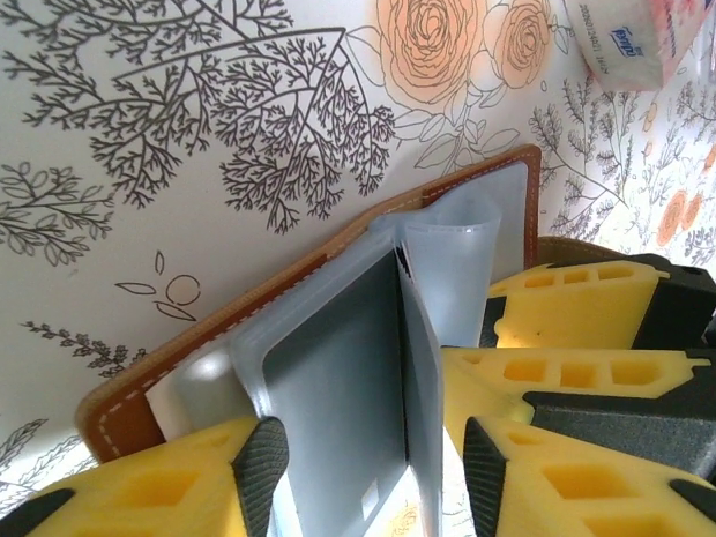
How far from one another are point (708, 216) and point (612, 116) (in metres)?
0.232

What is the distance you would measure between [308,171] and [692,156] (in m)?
0.282

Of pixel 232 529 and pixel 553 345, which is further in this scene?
pixel 553 345

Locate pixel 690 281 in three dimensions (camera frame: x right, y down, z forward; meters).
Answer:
(0.102, 0.004, 0.136)

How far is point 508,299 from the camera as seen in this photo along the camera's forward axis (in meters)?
0.153

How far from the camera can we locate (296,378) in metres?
0.099

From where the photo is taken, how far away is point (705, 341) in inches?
5.44

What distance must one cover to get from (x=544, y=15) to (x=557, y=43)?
0.043ft

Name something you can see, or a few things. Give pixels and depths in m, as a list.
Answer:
- upright grey sleeve page [336, 377]: 0.111 m

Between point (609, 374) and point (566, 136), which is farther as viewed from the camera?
point (566, 136)

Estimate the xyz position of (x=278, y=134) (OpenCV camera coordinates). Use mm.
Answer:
(-17, -30, 100)

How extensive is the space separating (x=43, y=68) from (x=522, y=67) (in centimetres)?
13.1

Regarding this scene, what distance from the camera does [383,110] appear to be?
0.379 feet

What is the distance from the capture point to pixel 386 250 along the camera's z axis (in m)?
0.116

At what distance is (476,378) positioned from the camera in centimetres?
11.2

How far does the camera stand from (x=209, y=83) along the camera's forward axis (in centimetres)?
8.7

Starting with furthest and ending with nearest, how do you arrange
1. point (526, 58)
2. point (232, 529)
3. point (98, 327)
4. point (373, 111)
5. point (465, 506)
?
point (465, 506) > point (526, 58) > point (373, 111) > point (98, 327) > point (232, 529)

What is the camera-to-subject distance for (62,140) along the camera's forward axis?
2.97 inches
